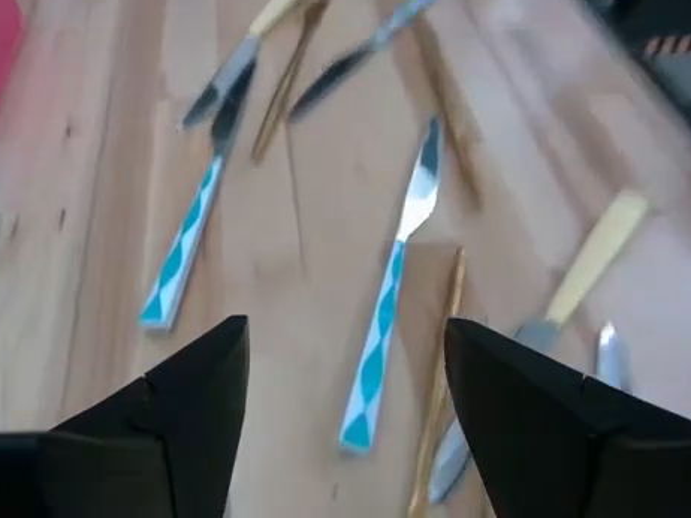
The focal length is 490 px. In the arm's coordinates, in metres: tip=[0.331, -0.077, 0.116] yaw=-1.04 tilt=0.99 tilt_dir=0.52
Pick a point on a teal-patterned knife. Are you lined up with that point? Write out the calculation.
Teal-patterned knife: at (359, 427)
Going straight down, the gripper lands at: (320, 467)
Gap right in the picture: about 0.017 m
Gap up in the picture: about 0.015 m
Picture right, in the arm's axes = (cos(yaw), sin(yaw)) = (cos(-1.04), sin(-1.04)) = (0.506, -0.862)
Picture up, in the arm's axes = (-sin(yaw), cos(yaw)) = (0.862, 0.506)
Move = gap right * picture right + gap up * picture up = 0.017 * (0.506, -0.862) + 0.015 * (0.862, 0.506) = (0.022, -0.007) m
Target = tip + move = (0.331, -0.077) + (0.022, -0.007) = (0.353, -0.084) m
Length of the move = sqrt(0.022^2 + (-0.007)^2) = 0.023 m
Lined up (within 0.02 m)? 0.023 >= 0.02, so no
